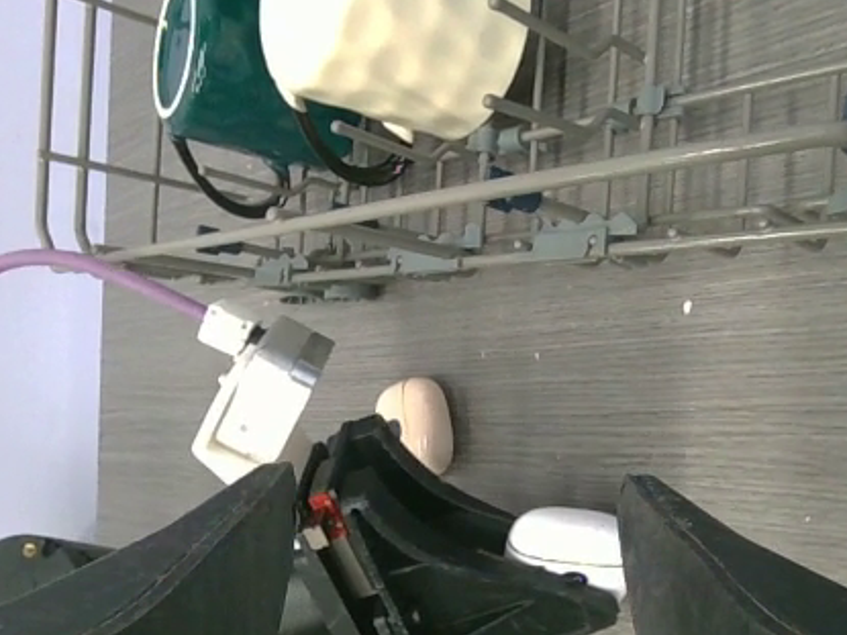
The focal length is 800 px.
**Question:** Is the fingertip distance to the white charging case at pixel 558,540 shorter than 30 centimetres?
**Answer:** yes

